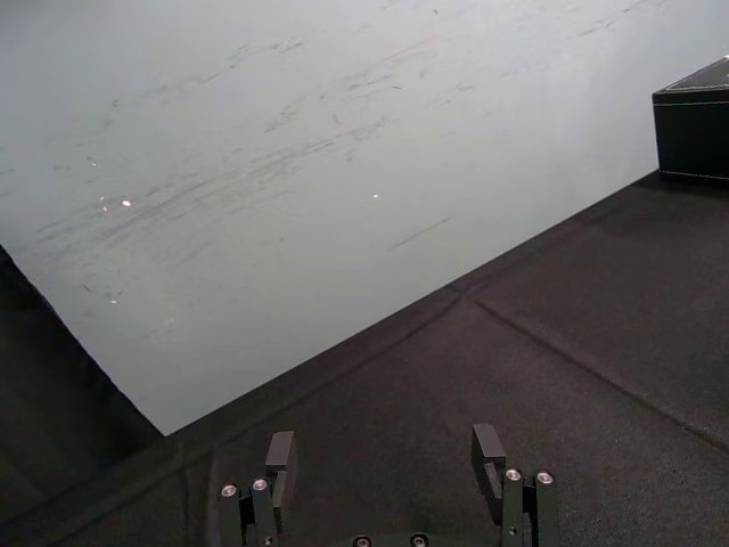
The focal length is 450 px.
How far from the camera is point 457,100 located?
65.2cm

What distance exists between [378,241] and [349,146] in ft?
0.471

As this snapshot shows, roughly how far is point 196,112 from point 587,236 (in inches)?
20.56

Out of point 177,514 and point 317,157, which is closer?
point 177,514

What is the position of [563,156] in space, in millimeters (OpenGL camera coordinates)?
(313, 188, -723)

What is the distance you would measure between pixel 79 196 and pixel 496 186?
0.596m

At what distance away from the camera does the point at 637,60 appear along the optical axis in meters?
0.704

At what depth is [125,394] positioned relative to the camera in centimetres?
65.4

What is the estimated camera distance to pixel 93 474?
1.795ft

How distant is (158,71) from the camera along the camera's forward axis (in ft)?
1.932

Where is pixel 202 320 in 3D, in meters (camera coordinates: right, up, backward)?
(-0.243, -0.069, -0.658)

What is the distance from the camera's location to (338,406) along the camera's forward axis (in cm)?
44.1

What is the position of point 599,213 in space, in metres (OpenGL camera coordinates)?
(0.293, 0.076, -0.570)

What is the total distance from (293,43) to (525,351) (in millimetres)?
490

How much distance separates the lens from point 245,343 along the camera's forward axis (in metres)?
0.678

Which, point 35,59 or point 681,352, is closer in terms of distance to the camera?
point 681,352

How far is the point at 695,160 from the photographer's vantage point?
535mm

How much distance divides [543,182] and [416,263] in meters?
0.247

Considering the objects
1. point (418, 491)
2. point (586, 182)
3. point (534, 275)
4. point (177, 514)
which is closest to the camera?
point (418, 491)

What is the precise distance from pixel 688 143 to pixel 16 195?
33.59 inches

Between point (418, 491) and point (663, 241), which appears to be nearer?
point (418, 491)

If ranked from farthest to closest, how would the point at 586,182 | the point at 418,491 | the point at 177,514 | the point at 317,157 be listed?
the point at 586,182, the point at 317,157, the point at 177,514, the point at 418,491

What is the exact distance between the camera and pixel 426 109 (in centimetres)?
64.5
